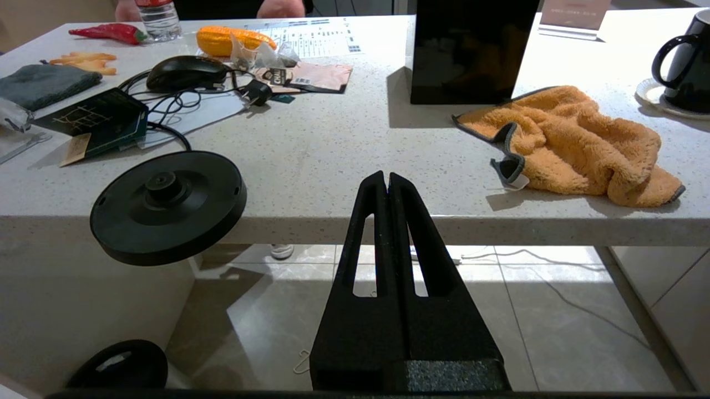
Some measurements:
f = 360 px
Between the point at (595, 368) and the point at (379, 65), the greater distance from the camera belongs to the point at (595, 368).
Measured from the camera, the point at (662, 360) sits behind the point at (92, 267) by 20.3cm.
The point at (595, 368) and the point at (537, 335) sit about 17.6cm from each other.
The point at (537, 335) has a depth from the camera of 114.6cm.
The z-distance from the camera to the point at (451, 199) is 34.8cm.
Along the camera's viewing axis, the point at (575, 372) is 106.9cm out.
